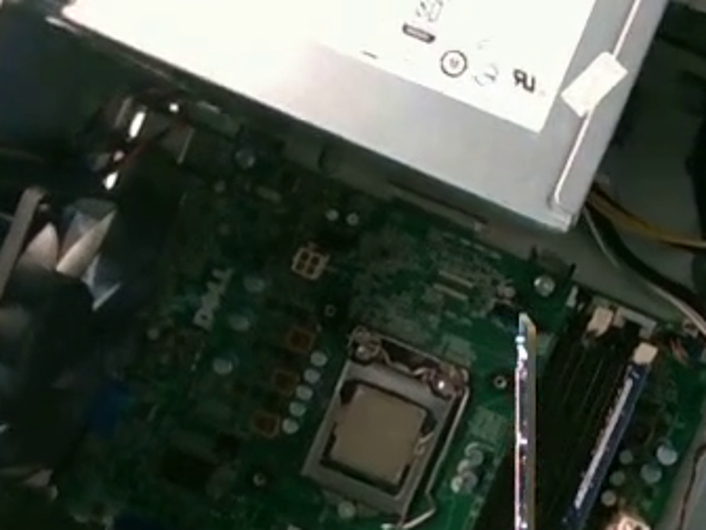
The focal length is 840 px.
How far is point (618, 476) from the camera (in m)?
0.330
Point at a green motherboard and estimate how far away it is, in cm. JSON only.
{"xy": [270, 497], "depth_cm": 34.0}
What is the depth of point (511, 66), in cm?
19.7
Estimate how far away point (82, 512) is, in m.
0.338
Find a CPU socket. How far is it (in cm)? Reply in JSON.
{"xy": [400, 400], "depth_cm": 33.5}
